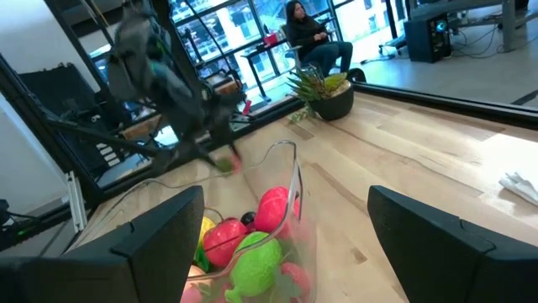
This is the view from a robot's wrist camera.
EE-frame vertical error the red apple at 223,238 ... Down by 14.0 centimetres
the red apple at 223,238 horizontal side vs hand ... Left
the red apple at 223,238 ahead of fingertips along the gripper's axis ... 15.2 centimetres
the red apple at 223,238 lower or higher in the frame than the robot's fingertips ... Lower
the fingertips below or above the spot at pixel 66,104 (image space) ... Below
